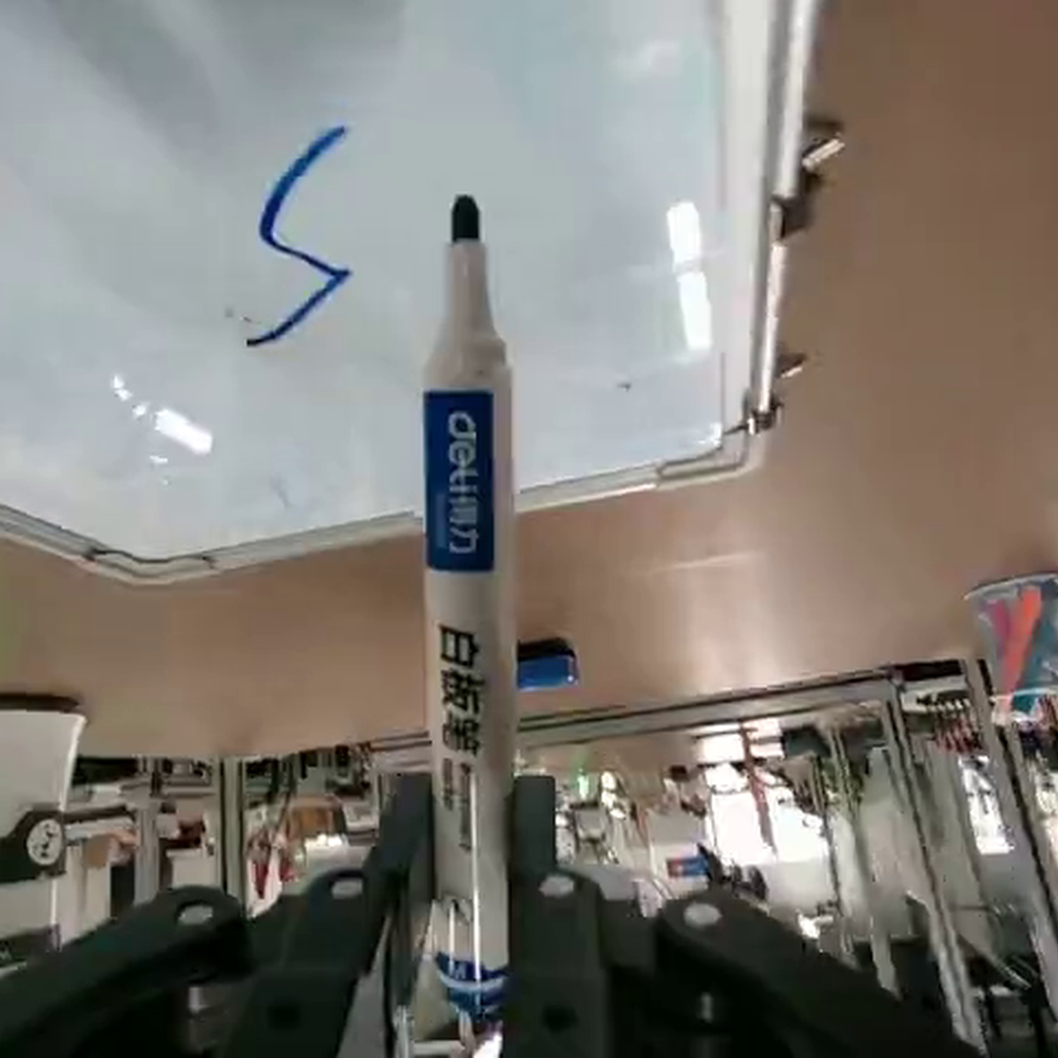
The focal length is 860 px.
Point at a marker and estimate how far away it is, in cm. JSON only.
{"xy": [468, 596], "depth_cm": 13.0}
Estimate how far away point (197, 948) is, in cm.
9.9
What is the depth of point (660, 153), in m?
0.19
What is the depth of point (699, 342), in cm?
27.2
